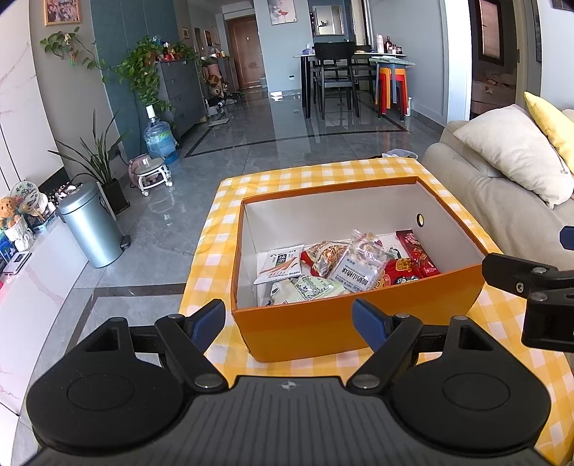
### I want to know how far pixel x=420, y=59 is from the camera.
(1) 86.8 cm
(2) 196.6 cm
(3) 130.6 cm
2

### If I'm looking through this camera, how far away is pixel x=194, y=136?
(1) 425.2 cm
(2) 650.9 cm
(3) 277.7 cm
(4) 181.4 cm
3

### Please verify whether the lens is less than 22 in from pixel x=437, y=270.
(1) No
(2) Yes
2

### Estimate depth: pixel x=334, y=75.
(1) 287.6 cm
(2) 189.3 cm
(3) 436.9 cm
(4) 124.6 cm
1

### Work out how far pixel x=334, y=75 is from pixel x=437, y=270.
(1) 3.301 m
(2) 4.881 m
1

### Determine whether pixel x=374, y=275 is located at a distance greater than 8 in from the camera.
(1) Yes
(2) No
1

